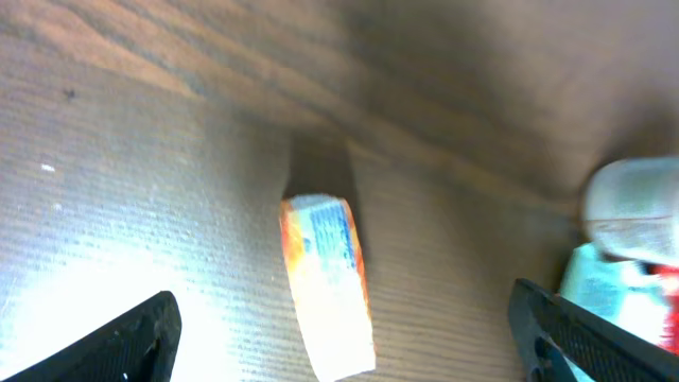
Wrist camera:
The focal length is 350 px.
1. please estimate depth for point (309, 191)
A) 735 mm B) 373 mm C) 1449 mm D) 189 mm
D)
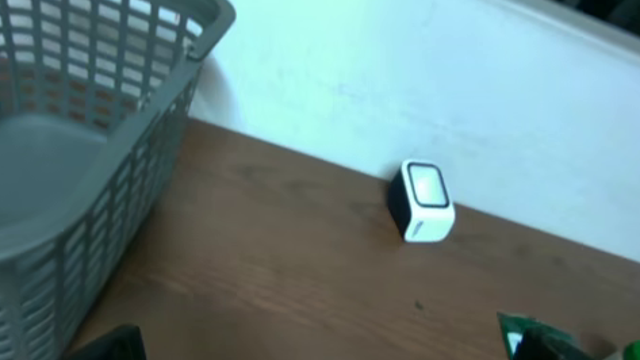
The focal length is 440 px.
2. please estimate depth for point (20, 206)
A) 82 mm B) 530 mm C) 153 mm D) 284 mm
B)
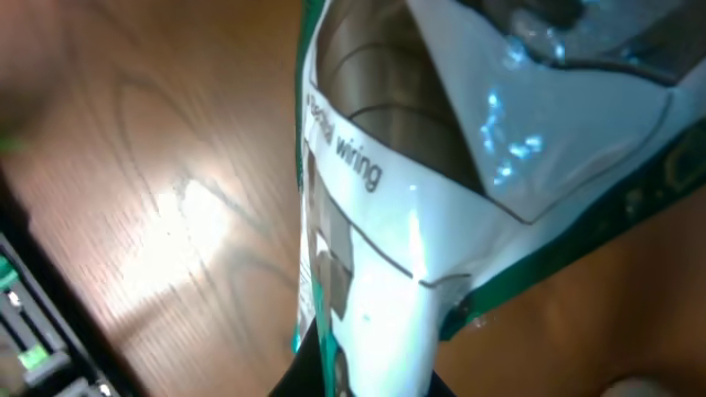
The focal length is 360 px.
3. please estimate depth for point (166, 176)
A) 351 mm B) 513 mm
A)
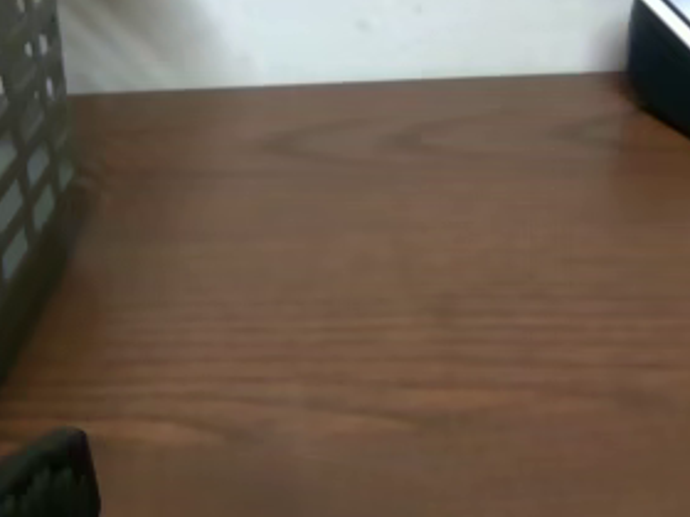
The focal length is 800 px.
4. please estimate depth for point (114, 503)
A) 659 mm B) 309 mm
B)
